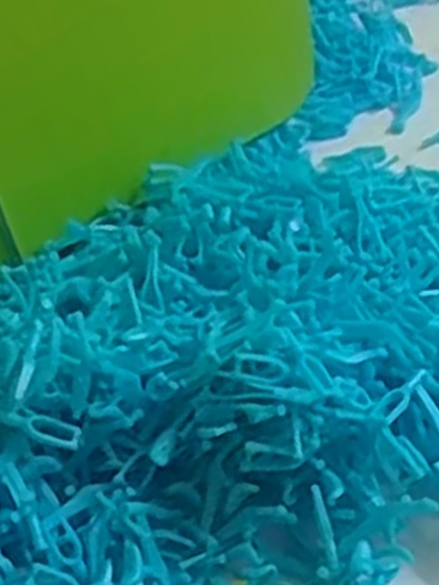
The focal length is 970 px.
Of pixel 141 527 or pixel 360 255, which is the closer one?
pixel 141 527

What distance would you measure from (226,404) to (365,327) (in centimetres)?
7.8

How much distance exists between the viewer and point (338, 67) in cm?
66.0

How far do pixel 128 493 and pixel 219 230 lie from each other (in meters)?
0.161

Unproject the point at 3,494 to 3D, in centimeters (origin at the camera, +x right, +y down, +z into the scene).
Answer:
(-8.9, 8.4, 40.3)

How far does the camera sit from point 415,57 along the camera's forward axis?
2.201ft

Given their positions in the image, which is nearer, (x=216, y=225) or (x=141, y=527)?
(x=141, y=527)

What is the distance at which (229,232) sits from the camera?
0.522 m

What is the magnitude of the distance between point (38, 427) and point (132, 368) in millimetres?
47

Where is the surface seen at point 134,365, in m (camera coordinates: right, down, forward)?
(-0.037, 0.032, 0.423)

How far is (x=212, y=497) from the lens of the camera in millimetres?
424

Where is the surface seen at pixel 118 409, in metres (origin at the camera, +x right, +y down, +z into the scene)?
(-0.043, 0.050, 0.419)

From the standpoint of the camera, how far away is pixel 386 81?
65.6cm

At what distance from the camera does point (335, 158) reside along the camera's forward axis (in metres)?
0.610

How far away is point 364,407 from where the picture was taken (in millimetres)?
408

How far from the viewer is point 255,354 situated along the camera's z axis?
15.98 inches

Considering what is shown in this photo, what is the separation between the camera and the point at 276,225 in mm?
526

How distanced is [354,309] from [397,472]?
0.082 m

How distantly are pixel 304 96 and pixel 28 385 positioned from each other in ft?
0.953

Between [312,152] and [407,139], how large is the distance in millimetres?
60
